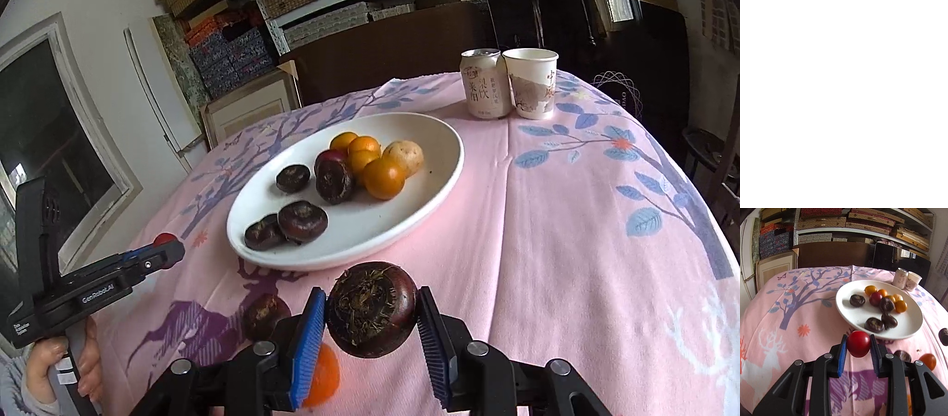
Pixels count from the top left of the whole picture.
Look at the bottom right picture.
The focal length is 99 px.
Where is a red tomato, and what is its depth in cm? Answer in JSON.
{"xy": [859, 343], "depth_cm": 9.9}
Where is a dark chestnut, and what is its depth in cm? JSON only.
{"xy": [902, 355], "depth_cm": 16.5}
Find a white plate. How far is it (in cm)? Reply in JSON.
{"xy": [915, 313], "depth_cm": 26.7}
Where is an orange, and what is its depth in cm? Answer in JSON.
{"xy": [928, 361], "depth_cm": 13.7}
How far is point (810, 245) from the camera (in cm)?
79.0
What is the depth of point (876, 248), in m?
0.906
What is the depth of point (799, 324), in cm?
20.3
